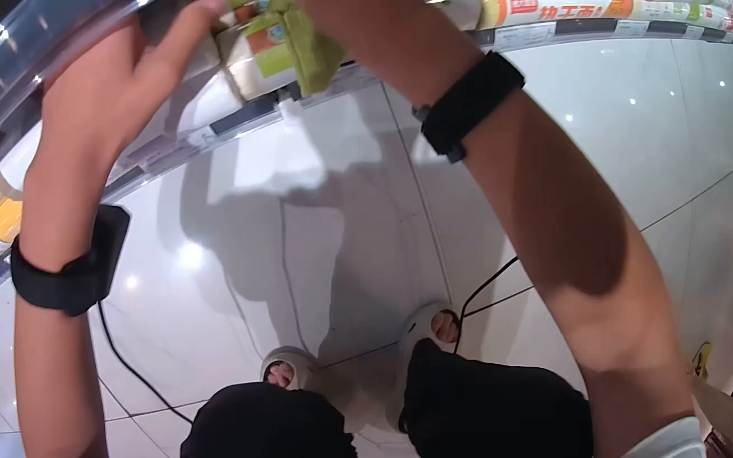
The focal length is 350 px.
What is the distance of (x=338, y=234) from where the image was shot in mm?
547

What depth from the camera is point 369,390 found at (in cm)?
63.9

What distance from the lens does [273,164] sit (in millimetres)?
504

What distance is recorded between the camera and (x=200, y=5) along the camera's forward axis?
14.5 centimetres

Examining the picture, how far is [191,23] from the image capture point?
144mm

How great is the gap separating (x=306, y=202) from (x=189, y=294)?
10.52 inches

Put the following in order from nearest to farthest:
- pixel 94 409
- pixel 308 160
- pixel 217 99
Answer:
pixel 94 409, pixel 217 99, pixel 308 160

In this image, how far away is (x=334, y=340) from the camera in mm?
599

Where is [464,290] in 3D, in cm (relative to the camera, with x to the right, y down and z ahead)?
(18.1, 11.0, 61.0)

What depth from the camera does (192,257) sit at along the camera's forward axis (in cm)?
52.6

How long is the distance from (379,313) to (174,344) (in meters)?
0.40

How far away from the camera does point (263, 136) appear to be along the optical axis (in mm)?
493

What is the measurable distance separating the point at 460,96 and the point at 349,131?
362mm

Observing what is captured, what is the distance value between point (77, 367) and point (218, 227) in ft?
1.26

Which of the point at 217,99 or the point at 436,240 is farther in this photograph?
the point at 436,240

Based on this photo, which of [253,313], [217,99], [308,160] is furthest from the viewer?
[253,313]

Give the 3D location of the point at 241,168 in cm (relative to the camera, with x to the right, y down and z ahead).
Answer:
(-18.9, -9.5, 49.8)

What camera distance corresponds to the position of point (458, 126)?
0.563ft

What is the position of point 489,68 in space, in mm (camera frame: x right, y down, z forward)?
(64, -83, 155)

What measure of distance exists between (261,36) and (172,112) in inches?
3.85

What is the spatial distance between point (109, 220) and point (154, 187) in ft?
1.09

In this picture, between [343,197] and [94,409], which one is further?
[343,197]
